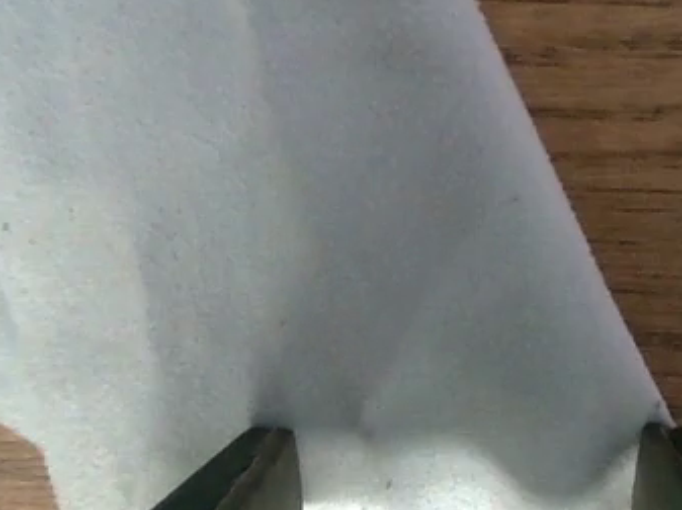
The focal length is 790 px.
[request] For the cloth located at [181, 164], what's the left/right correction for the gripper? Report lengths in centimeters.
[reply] About 3.0 cm to the left, I think.
